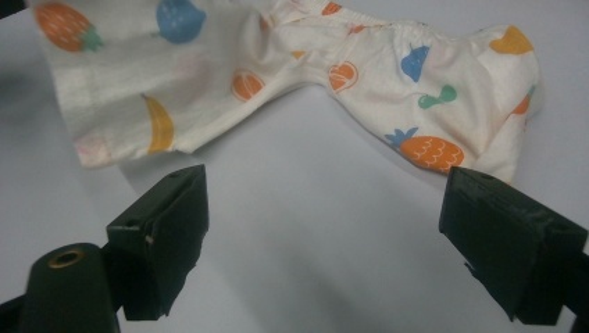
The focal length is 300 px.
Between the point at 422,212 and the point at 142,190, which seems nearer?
the point at 422,212

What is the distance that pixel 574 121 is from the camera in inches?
7.59

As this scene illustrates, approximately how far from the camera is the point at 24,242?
0.637ft

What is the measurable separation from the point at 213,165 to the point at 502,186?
172mm

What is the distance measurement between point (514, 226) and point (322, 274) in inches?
4.22

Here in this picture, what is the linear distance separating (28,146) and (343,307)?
0.274 metres

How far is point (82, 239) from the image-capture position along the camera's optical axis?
18.8cm

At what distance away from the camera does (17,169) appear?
232mm

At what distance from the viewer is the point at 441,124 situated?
0.605ft

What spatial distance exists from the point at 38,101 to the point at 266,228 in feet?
0.858

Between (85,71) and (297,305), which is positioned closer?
(297,305)

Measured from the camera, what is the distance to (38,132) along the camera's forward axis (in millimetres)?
254

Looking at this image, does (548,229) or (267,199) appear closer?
(548,229)

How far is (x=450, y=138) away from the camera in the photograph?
17.9cm

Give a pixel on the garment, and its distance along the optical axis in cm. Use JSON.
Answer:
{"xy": [292, 77], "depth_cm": 23.8}

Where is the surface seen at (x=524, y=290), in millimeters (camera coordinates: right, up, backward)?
(51, -27, -66)

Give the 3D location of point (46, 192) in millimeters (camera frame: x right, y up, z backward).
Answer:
(-178, -19, -216)

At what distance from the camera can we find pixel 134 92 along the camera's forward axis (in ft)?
0.625
